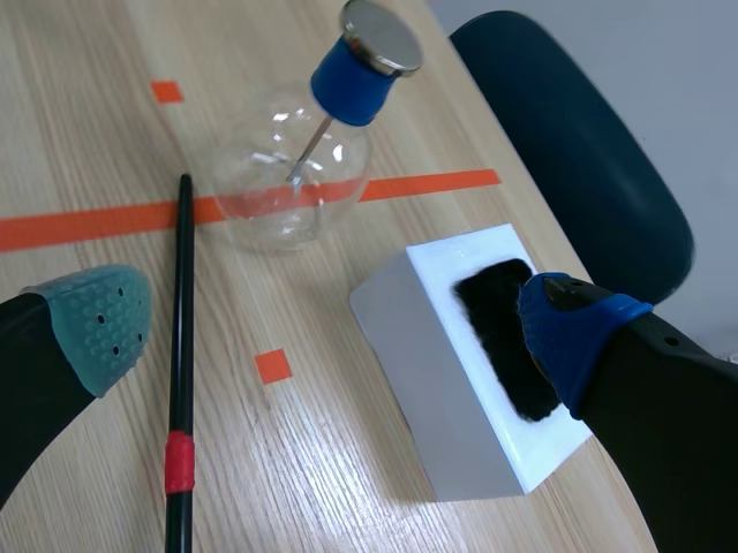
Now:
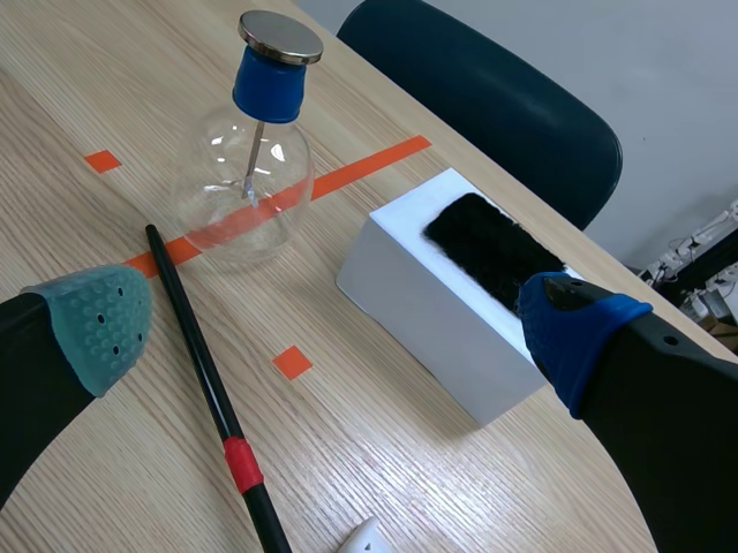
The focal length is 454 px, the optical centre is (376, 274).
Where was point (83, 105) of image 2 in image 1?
[170, 27]
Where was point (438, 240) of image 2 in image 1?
[466, 299]
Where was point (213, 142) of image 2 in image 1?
[276, 117]
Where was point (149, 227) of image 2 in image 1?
[184, 177]
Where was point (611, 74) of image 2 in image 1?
[713, 167]
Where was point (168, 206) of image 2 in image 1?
[213, 160]
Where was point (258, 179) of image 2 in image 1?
[309, 169]
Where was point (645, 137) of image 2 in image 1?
[721, 242]
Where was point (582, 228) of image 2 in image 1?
hidden
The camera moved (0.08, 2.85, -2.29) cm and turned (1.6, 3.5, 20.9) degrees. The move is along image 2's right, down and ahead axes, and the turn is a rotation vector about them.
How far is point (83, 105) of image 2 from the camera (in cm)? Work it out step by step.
Same point in image 1: (170, 27)
Lens distortion: small
Without the rotation = (170, 27) rotated by (-1.6, -3.5, -20.9) degrees = (64, 131)
Shift in y = 131 - 105 = 26 px
Pixels from centre = 131 - 274 = -143 px
Depth = (focal length * move down - pixels from centre * move ahead) / shift = (454 * 2.85 - (-143) * (-2.29)) / 26 = (1293.9 - 327.47) / 26 = 966.43 / 26 = 37.2 cm
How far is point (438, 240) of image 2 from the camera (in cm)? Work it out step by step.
Same point in image 1: (466, 299)
Lens distortion: small
Without the rotation = (466, 299) rotated by (-1.6, -3.5, -20.9) degrees = (443, 283)
Shift in y = 283 - 240 = 43 px
Pixels from centre = 283 - 274 = 9 px
Depth = (focal length * move down - pixels from centre * move ahead) / shift = (454 * 2.85 - 9 * (-2.29)) / 43 = (1293.9 - (-20.61)) / 43 = 1314.51 / 43 = 30.6 cm
